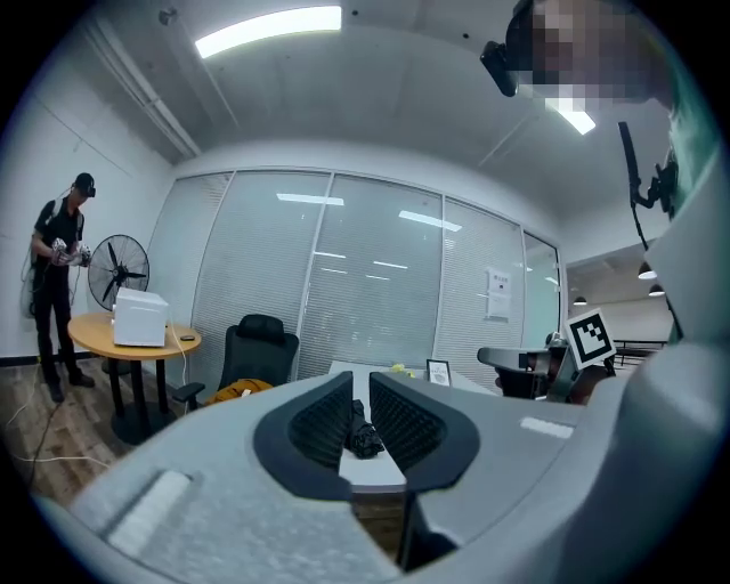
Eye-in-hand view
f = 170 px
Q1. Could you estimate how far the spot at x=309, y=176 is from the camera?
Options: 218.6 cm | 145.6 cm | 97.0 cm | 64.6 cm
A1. 145.6 cm

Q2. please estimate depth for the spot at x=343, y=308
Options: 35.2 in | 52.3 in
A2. 52.3 in

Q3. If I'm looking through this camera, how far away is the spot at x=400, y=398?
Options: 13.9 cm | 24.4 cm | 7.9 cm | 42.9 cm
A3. 7.9 cm

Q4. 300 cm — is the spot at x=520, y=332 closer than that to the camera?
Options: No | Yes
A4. Yes

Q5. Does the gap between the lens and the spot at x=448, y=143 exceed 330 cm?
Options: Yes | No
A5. No

